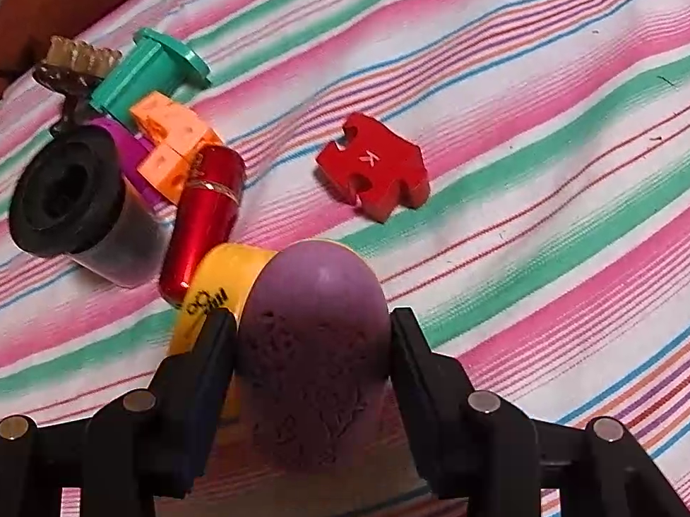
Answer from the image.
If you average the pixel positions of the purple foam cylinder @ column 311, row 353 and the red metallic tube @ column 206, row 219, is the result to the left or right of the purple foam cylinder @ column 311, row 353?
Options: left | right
left
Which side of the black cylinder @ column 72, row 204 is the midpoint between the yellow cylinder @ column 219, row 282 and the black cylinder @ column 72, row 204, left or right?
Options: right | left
right
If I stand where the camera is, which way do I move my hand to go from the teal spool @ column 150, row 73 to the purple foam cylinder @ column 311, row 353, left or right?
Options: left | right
right
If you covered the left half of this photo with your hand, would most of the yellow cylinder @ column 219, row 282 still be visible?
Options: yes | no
no
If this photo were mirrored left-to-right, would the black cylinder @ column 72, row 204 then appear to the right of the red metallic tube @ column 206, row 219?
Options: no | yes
yes
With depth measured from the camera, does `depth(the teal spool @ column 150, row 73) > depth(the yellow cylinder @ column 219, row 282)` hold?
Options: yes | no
yes
